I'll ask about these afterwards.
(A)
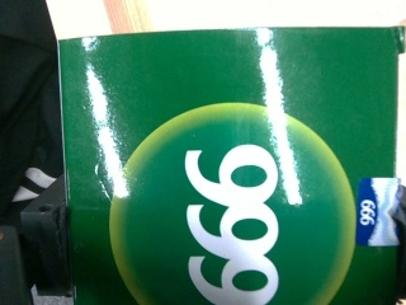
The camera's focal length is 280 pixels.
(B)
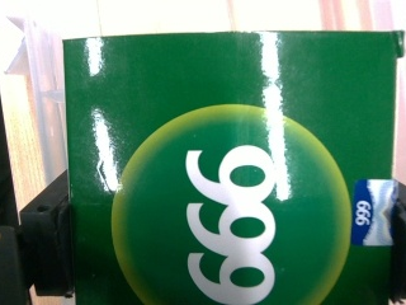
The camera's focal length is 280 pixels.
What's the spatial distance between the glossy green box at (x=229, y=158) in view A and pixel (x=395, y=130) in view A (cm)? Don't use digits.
four centimetres

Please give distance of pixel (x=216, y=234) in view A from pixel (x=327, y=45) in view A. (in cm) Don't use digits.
five centimetres

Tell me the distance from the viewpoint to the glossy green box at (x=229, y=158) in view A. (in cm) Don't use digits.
six centimetres

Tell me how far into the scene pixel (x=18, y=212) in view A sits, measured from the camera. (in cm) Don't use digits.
thirty-three centimetres

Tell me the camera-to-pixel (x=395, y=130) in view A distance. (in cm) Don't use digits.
seven centimetres

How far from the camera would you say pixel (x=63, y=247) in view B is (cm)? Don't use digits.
seven centimetres

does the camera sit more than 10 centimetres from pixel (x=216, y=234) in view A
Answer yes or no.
no

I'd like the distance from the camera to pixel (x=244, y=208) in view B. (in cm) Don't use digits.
seven centimetres

